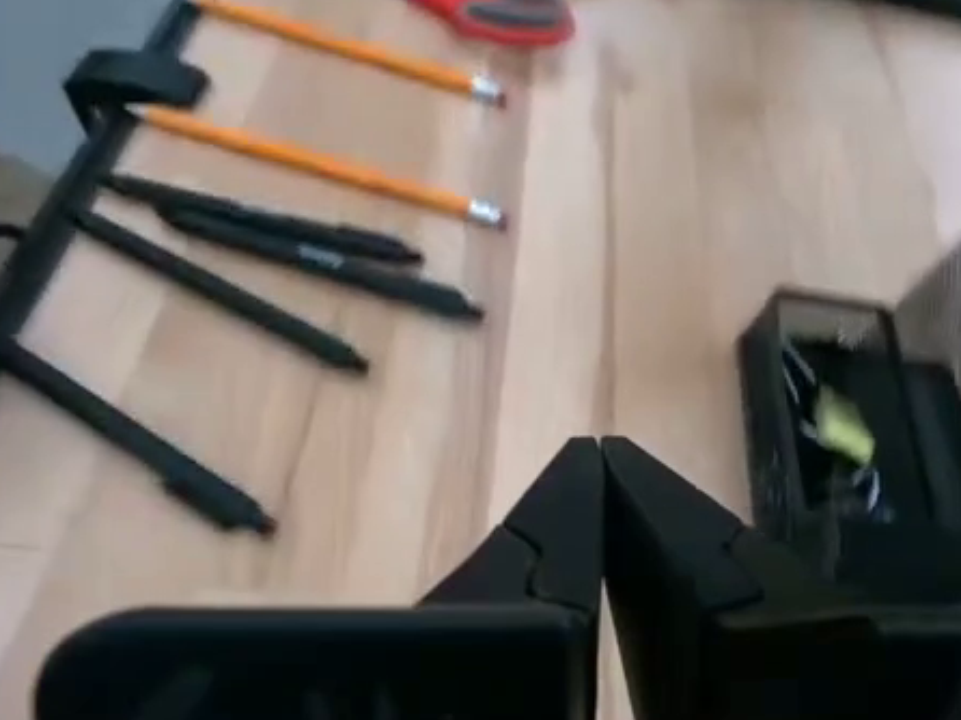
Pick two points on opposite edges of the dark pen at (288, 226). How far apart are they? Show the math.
True size ≈ 13.7 cm
Edge pixels: (103, 184), (420, 256)
Size in pixels = √((420 − 103)² + (256 − 184)²) = 325 px
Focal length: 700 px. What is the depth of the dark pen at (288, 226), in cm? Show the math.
Depth = focal length × true size / size in pixels = 700 × 13.7 / 325 = 29.5 cm
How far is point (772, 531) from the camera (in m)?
0.258
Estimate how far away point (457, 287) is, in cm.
30.6
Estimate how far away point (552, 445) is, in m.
0.274
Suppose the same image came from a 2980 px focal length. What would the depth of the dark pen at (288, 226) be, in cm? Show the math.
Depth = focal length × true size / size in pixels = 2980 × 13.7 / 325 = 125.6 cm
